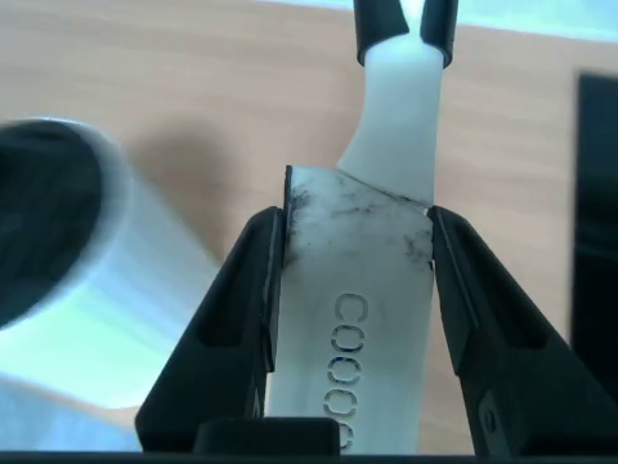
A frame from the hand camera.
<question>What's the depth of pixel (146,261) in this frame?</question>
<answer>Roughly 26.5cm from the viewpoint.</answer>
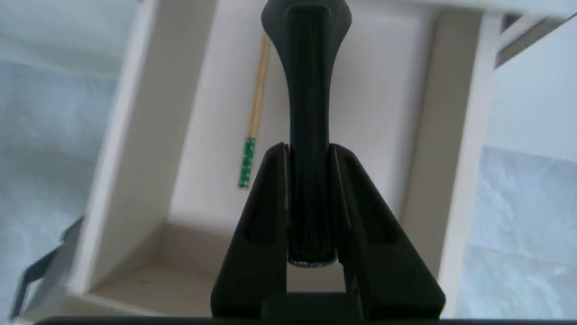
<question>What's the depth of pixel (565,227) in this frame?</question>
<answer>Roughly 72.0cm from the viewpoint.</answer>
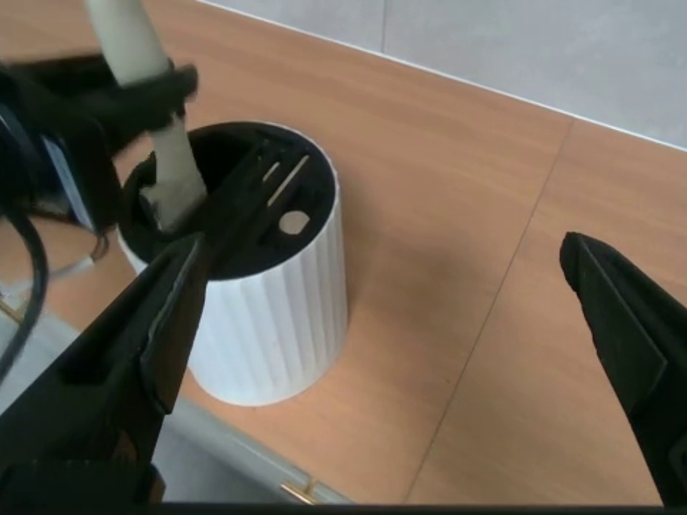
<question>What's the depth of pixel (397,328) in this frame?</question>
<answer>Roughly 48.1cm from the viewpoint.</answer>
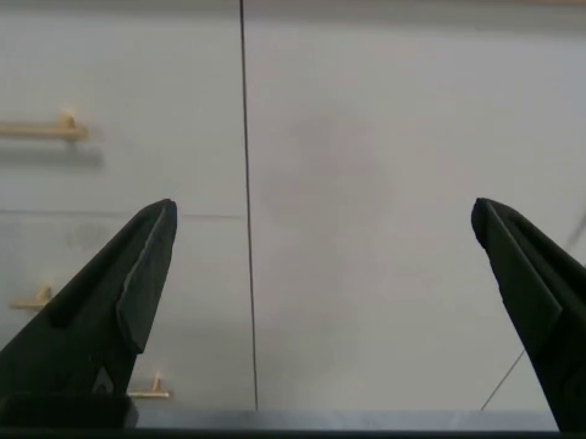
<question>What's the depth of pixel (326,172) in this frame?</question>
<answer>Roughly 41.6cm from the viewpoint.</answer>
